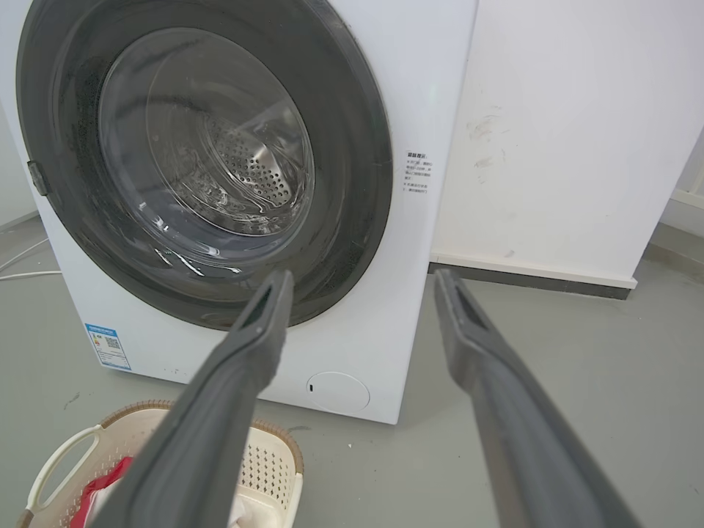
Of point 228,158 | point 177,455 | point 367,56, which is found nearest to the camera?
point 177,455

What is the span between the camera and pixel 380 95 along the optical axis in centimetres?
35.5

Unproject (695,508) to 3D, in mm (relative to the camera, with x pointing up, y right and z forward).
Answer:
(-417, 584, 576)

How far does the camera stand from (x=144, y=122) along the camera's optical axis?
49.8cm

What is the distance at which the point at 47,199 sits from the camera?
505mm

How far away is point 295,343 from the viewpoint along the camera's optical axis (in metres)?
0.600

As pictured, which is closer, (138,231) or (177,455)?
(177,455)

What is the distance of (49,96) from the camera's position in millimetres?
436

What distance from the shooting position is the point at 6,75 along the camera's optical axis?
452 mm

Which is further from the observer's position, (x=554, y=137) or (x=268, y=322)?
(x=554, y=137)

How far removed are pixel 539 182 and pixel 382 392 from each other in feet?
2.354

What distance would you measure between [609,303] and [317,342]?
96.6 cm

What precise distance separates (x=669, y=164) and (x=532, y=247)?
384mm

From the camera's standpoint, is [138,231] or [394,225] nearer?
[394,225]

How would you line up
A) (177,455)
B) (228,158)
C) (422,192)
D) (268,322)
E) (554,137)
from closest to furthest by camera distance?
(177,455), (268,322), (422,192), (228,158), (554,137)

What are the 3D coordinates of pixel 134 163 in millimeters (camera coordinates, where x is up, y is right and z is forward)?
(149, -323, 532)

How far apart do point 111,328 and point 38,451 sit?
238 millimetres

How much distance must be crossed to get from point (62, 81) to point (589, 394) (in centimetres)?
107.5

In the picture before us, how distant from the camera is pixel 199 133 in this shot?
0.500 meters

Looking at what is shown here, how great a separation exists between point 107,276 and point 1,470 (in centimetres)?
37.1

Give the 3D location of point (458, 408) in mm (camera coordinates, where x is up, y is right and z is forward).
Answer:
(-296, 218, 742)

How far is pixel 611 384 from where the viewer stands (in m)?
0.808

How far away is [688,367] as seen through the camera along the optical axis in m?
0.857
